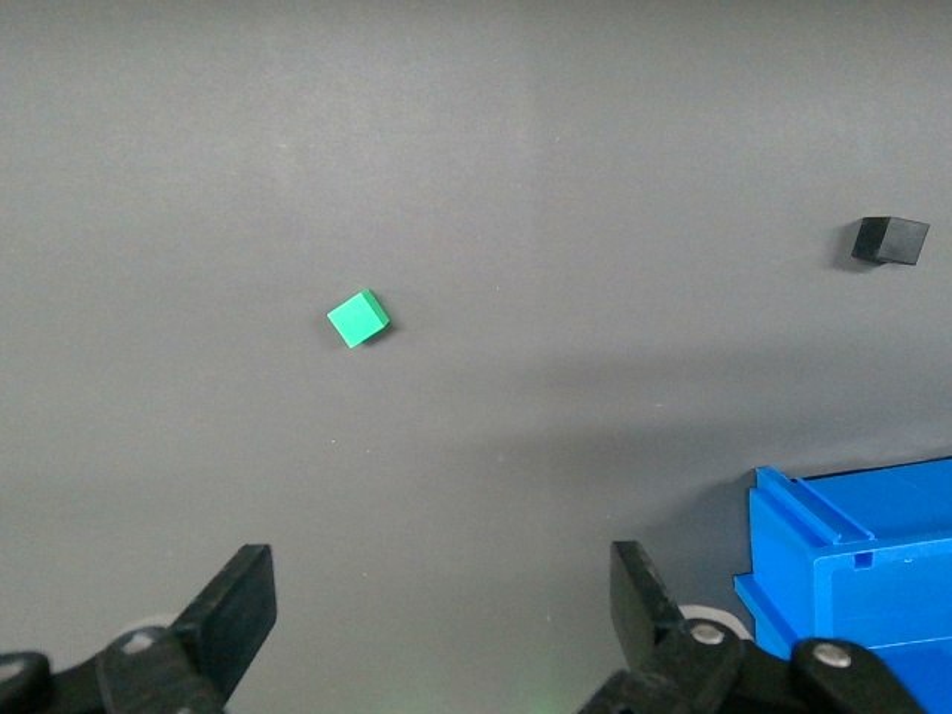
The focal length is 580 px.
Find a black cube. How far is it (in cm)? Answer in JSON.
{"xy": [890, 237], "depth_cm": 47.2}
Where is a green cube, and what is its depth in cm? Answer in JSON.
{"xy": [357, 317], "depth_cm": 49.0}
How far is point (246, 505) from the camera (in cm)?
56.2
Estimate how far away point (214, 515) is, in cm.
56.4
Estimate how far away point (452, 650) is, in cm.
60.2
